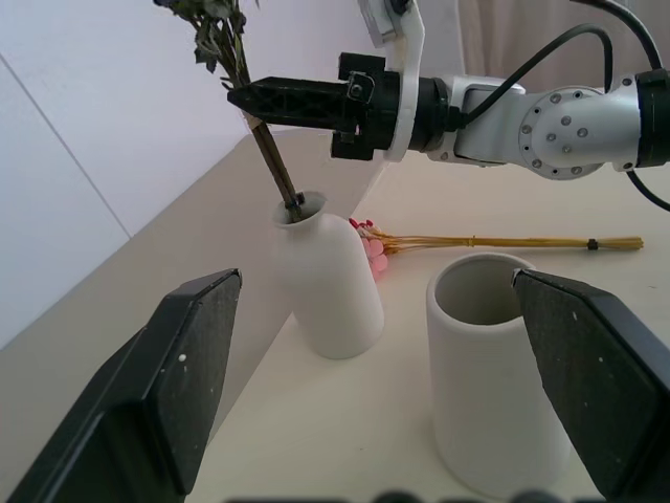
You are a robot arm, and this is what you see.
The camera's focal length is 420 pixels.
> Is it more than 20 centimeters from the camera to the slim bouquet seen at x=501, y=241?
yes
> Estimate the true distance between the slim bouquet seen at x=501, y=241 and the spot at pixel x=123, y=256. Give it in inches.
Around 22.7 inches, point to point.
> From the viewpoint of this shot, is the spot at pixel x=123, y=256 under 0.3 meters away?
no
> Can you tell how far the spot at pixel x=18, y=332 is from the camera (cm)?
Approximately 59.2 centimeters.
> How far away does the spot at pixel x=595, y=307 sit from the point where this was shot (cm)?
Maybe 7.2 centimeters.
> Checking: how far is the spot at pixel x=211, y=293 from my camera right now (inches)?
The spot at pixel x=211, y=293 sits about 3.3 inches away.
